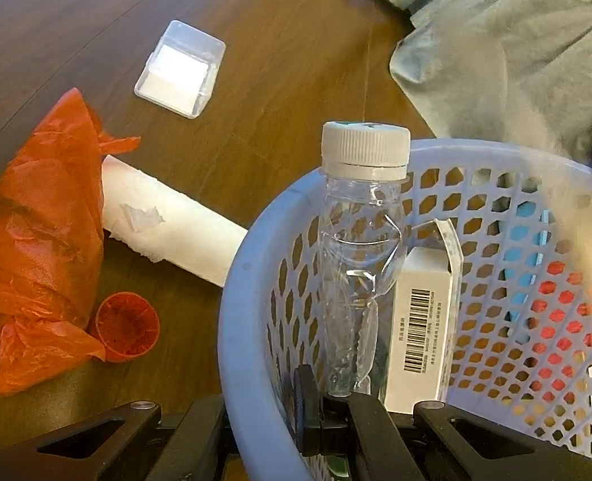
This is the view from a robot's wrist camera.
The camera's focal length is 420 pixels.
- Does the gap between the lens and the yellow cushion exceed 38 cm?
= Not visible
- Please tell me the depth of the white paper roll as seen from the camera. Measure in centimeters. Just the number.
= 25.0
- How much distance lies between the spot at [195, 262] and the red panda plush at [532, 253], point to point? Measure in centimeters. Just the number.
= Not in view
